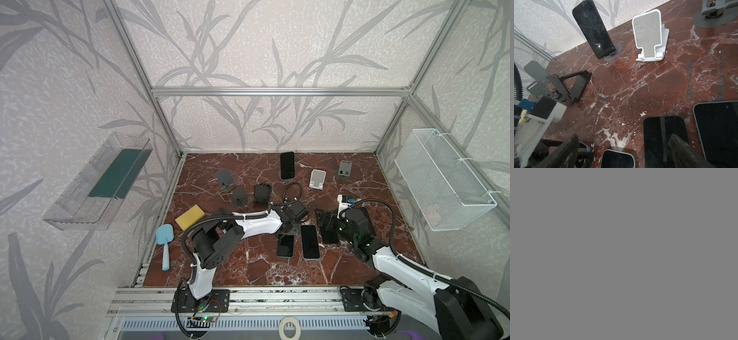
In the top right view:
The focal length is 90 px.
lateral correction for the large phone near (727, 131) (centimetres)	right: 14.6
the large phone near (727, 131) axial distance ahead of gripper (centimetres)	2.6
